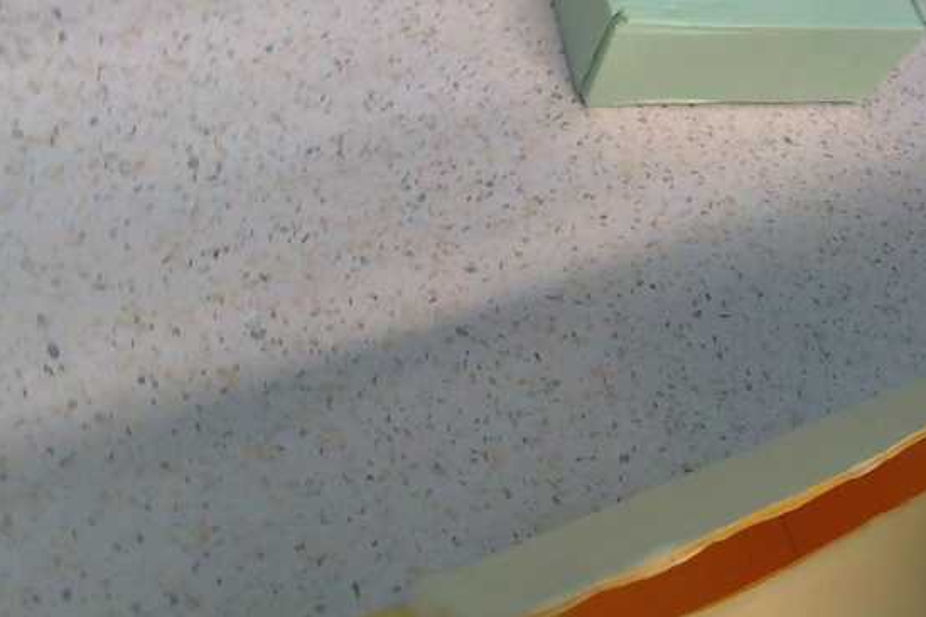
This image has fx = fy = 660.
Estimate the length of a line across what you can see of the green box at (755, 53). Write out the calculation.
Real span: about 15.2 cm
Endpoints: (567, 53), (908, 53)
Span in pixels = 908 - 567 = 341 px
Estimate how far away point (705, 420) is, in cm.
24.7
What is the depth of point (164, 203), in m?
0.235
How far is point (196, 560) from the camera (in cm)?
20.0
